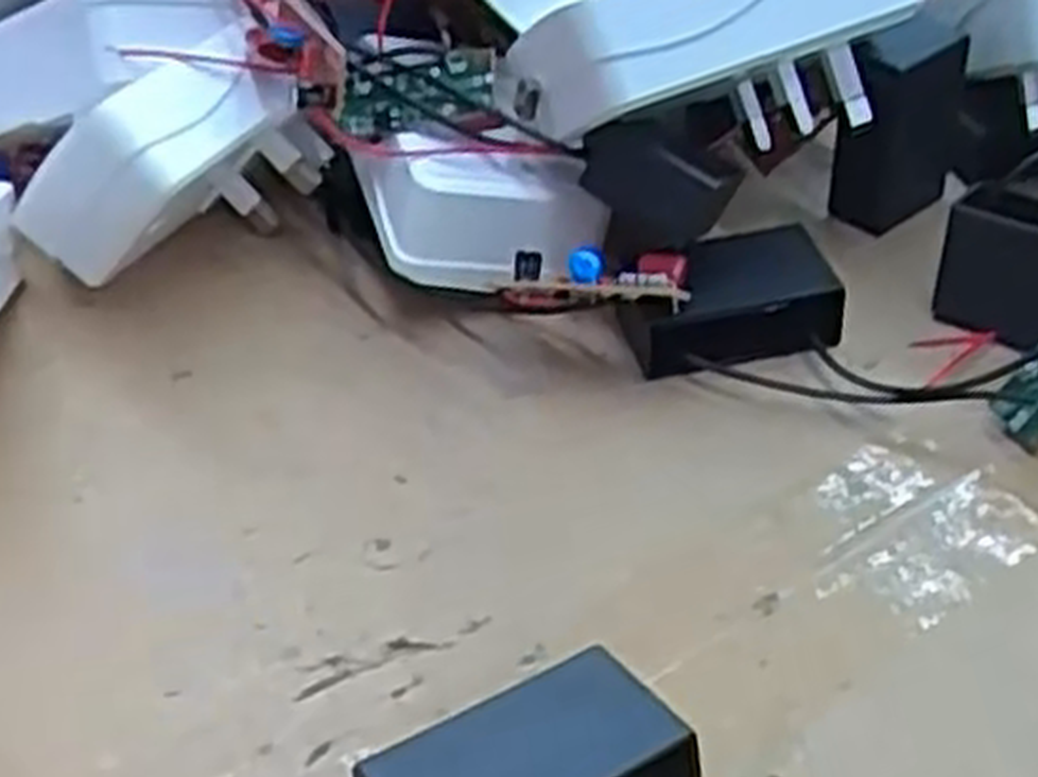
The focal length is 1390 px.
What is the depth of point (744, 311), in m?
0.319
